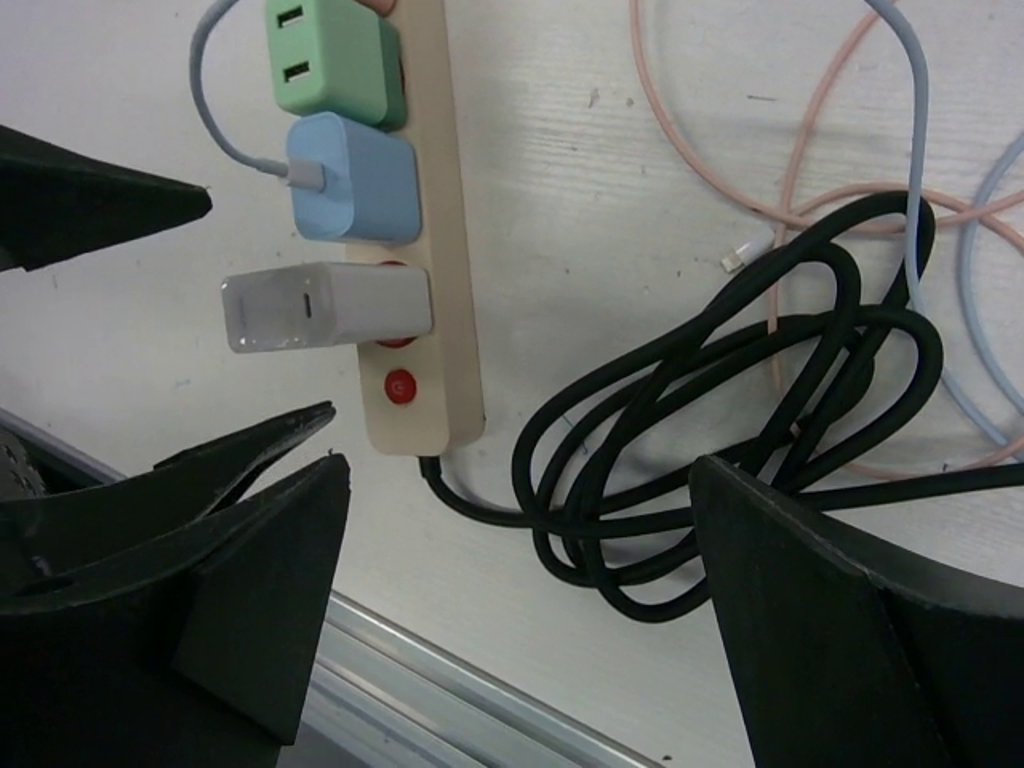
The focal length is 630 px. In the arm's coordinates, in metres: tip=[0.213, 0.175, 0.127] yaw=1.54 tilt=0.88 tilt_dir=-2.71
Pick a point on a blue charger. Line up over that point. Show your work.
Blue charger: pixel (368, 200)
Spot straight below the gripper: (625, 423)
Gap right in the image: about -0.087 m
Gap up in the image: about 0.077 m
Image right, in the arm's axes = (cos(yaw), sin(yaw)) = (cos(1.54), sin(1.54)) = (0.031, 1.000)
Image up, in the arm's axes = (-sin(yaw), cos(yaw)) = (-1.000, 0.031)
Move = gap right * image right + gap up * image up = -0.087 * (0.031, 1.000) + 0.077 * (-1.000, 0.031) = (-0.080, -0.085) m
New position = tip + move = (0.213, 0.175) + (-0.080, -0.085) = (0.133, 0.090) m
Distance to move = sqrt((-0.080)^2 + (-0.085)^2) = 0.117 m
Lined up before the move (within 0.02 m)? 0.117 >= 0.02, so no
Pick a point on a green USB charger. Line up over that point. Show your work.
Green USB charger: pixel (336, 55)
Spot straight below the gripper: (625, 423)
Gap right in the image: about -0.094 m
Gap up in the image: about 0.126 m
Image right, in the arm's axes = (cos(yaw), sin(yaw)) = (cos(1.54), sin(1.54)) = (0.031, 1.000)
Image up, in the arm's axes = (-sin(yaw), cos(yaw)) = (-1.000, 0.031)
Move = gap right * image right + gap up * image up = -0.094 * (0.031, 1.000) + 0.126 * (-1.000, 0.031) = (-0.129, -0.090) m
New position = tip + move = (0.213, 0.175) + (-0.129, -0.090) = (0.084, 0.085) m
Distance to move = sqrt((-0.129)^2 + (-0.090)^2) = 0.157 m
Lined up before the move (within 0.02 m)? 0.157 >= 0.02, so no
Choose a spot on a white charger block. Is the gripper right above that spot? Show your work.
White charger block: pixel (311, 304)
Spot straight below the gripper: (625, 423)
Gap right in the image: about -0.095 m
Gap up in the image: about 0.040 m
Image right, in the arm's axes = (cos(yaw), sin(yaw)) = (cos(1.54), sin(1.54)) = (0.031, 1.000)
Image up, in the arm's axes = (-sin(yaw), cos(yaw)) = (-1.000, 0.031)
Move = gap right * image right + gap up * image up = -0.095 * (0.031, 1.000) + 0.040 * (-1.000, 0.031) = (-0.043, -0.094) m
New position = tip + move = (0.213, 0.175) + (-0.043, -0.094) = (0.170, 0.081) m
Distance to move = sqrt((-0.043)^2 + (-0.094)^2) = 0.103 m
Lined up (within 0.02 m)? 0.103 >= 0.02, so no
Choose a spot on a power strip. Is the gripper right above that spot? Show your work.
Power strip: pixel (436, 372)
Spot straight below the gripper: (625, 423)
Gap right in the image: about -0.086 m
Gap up in the image: about 0.013 m
Image right, in the arm's axes = (cos(yaw), sin(yaw)) = (cos(1.54), sin(1.54)) = (0.031, 1.000)
Image up, in the arm's axes = (-sin(yaw), cos(yaw)) = (-1.000, 0.031)
Move = gap right * image right + gap up * image up = -0.086 * (0.031, 1.000) + 0.013 * (-1.000, 0.031) = (-0.016, -0.086) m
New position = tip + move = (0.213, 0.175) + (-0.016, -0.086) = (0.197, 0.089) m
Distance to move = sqrt((-0.016)^2 + (-0.086)^2) = 0.087 m
Lined up (within 0.02 m)? 0.087 >= 0.02, so no
